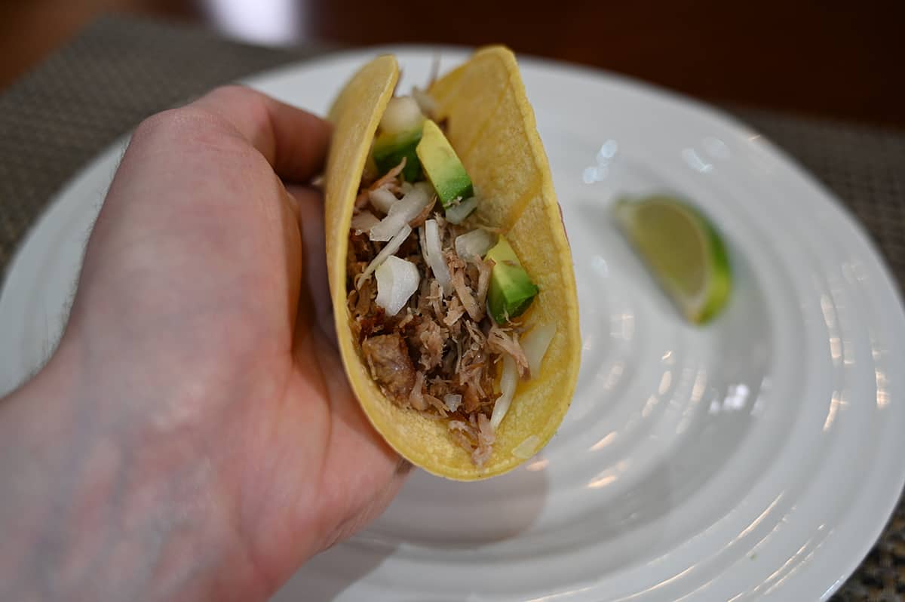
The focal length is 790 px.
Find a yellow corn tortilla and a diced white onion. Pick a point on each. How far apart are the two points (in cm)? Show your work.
Yellow corn tortilla: pixel (503, 205), depth ≈ 19.3 cm
Diced white onion: pixel (435, 254), depth ≈ 18.8 cm
Difference across the image ≈ 2.1 cm
Depth difference = 19.3 - 18.8 = 0.5 cm
Distance = sqrt(difference across the image^2 + depth difference^2) = sqrt(2.1^2 + 0.5^2) = 2.2 cm
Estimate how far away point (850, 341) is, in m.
0.242
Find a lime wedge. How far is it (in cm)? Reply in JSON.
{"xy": [679, 253], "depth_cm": 27.5}
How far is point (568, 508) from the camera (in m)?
0.217
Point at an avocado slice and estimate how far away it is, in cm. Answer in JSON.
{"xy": [443, 167], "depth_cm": 19.1}
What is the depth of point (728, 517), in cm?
20.5
